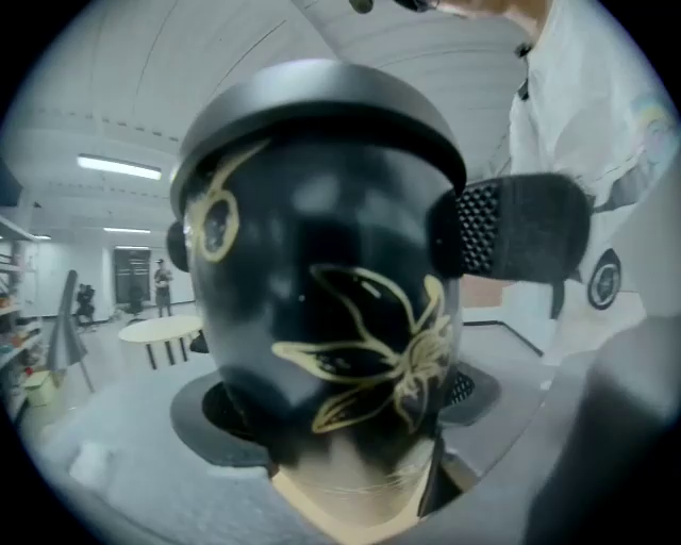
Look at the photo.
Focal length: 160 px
The black bottle @ x=318, y=310 appears at a camera distance of 11 centimetres.
In camera coordinates, the point at x=238, y=260 has a depth of 11 centimetres.
The distance between the lens and the point at x=245, y=256 is 11 centimetres.
The camera sees the point at x=324, y=226 at a depth of 11 centimetres.
